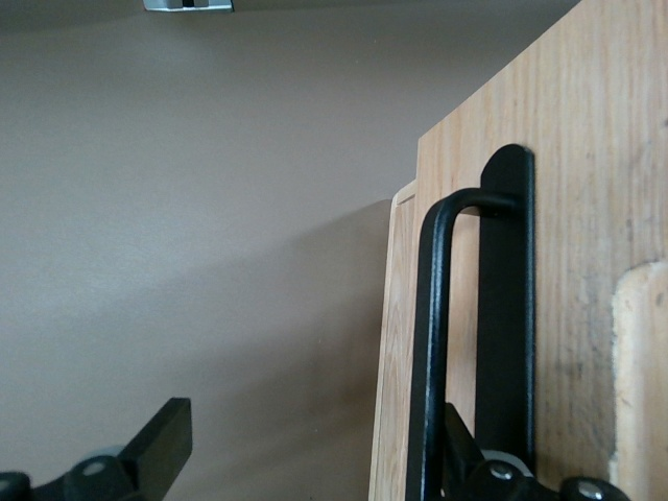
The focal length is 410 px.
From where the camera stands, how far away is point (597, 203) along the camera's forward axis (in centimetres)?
12.7

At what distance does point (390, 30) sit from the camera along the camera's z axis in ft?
1.45

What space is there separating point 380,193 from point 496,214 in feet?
0.85

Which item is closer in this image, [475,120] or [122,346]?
[475,120]

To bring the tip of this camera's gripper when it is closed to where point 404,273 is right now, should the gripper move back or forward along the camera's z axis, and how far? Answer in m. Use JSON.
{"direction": "forward", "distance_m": 0.197}

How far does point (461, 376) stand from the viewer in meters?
0.17

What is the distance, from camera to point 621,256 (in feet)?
0.39

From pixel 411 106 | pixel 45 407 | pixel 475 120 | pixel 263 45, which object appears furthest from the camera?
pixel 411 106

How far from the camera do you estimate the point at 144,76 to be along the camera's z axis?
1.212 ft

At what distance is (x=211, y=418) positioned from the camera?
0.35 metres

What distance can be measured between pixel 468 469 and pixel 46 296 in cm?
35.1

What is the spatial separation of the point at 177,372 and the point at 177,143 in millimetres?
205

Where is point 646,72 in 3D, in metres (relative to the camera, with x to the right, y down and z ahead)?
(0.092, -0.055, 0.120)

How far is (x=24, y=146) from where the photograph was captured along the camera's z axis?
1.104 feet

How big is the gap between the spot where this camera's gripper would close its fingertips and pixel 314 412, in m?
0.23

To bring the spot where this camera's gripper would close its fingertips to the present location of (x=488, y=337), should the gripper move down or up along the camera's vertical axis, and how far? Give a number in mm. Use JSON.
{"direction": "up", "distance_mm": 20}

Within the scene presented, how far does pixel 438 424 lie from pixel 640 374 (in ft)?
0.18

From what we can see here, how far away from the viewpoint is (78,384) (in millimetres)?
327

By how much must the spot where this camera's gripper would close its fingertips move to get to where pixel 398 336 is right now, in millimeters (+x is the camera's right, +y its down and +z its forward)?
(66, 18, 192)

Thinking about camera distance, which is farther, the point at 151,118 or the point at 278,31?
the point at 278,31

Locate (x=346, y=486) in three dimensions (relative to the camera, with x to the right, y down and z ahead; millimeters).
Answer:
(8, 213, 372)

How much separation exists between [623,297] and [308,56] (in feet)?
1.28

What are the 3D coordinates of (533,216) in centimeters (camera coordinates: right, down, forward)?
(7.4, -1.5, 15.1)

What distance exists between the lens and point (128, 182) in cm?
35.5

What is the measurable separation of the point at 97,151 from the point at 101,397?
0.21 meters

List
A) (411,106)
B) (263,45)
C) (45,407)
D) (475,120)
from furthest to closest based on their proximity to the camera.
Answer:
(411,106) > (263,45) > (45,407) > (475,120)

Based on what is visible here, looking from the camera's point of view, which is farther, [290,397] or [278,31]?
[278,31]
